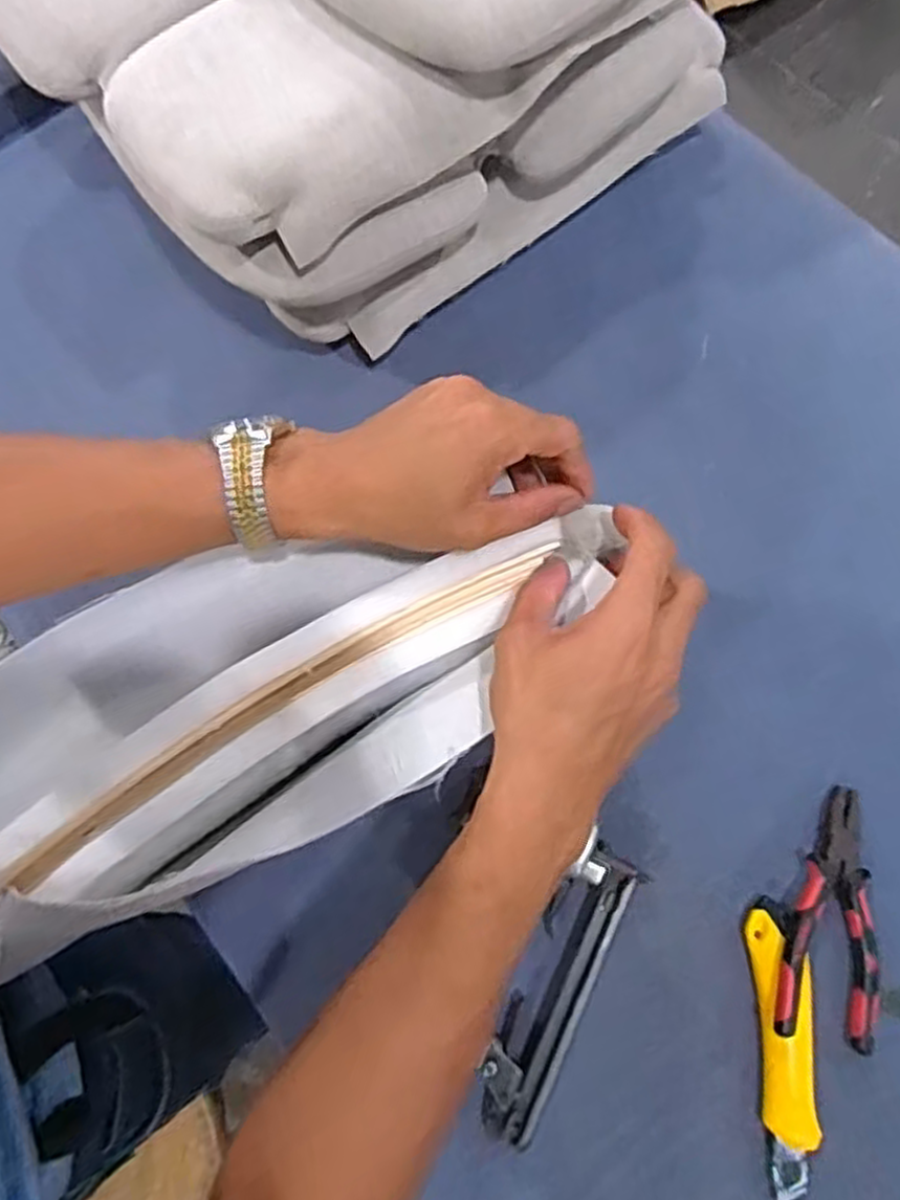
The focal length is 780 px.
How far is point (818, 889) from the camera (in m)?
0.49
